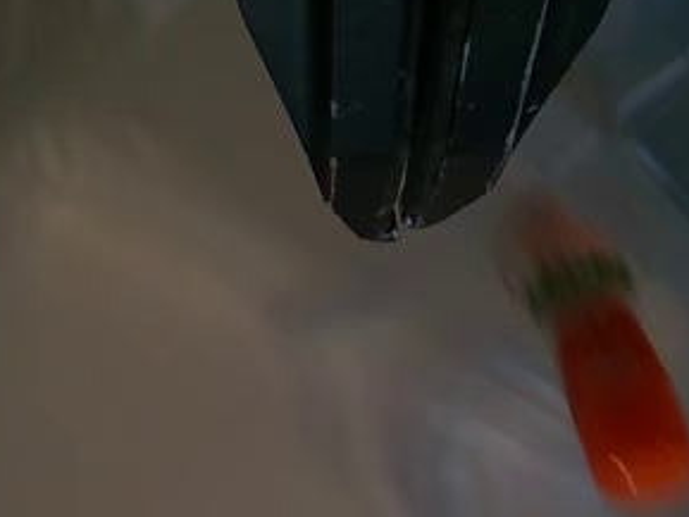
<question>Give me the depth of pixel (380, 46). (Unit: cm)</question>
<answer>7.7</answer>
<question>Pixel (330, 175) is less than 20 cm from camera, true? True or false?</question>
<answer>True</answer>
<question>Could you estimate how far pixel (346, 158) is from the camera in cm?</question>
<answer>8.7</answer>
